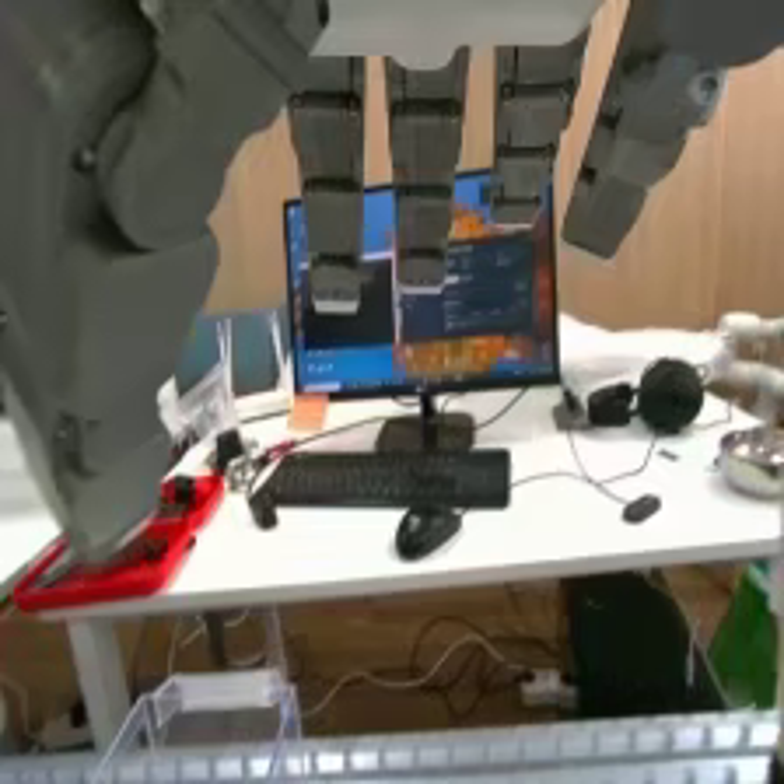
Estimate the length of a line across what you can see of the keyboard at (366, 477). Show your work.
Real span ≈ 42.7 cm
Edge pixels: (271, 477), (509, 477)
Apparent span = 509 − 271 = 238 px
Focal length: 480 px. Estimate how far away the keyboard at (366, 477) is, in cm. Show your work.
Distance from the camera = focal length × real span ÷ apparent span = 480 × 42.7 ÷ 238 = 86.1 cm
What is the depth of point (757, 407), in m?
2.25
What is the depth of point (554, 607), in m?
1.68
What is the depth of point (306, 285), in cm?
100.0
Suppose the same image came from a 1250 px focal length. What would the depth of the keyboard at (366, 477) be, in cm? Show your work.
Distance from the camera = focal length × real span ÷ apparent span = 1250 × 42.7 ÷ 238 = 224.3 cm
